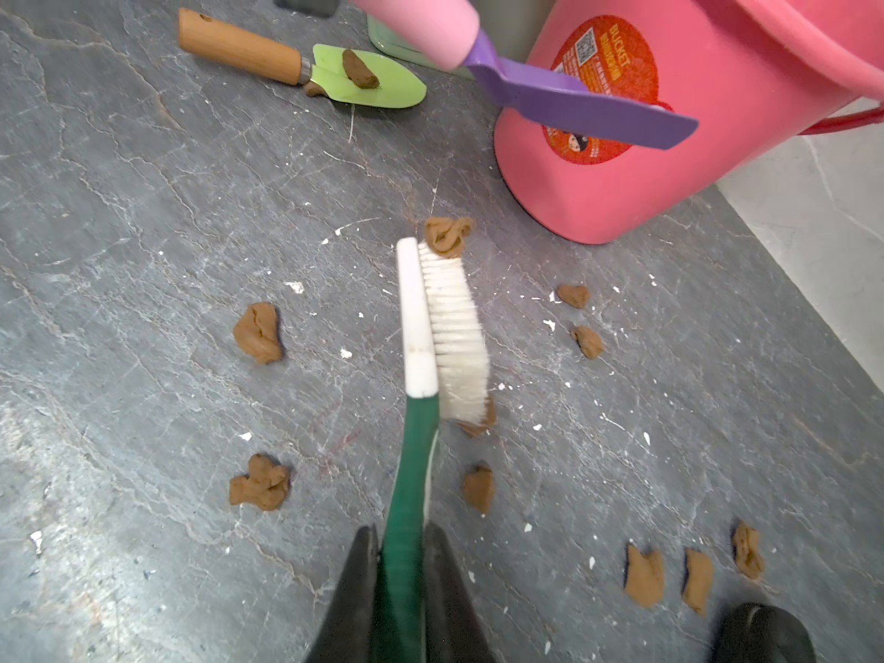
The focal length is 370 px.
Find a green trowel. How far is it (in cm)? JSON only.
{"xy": [399, 92], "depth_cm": 32.3}
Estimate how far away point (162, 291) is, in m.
0.212
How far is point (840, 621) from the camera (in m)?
0.295
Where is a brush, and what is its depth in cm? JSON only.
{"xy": [446, 321], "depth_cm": 13.1}
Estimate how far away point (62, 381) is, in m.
0.184
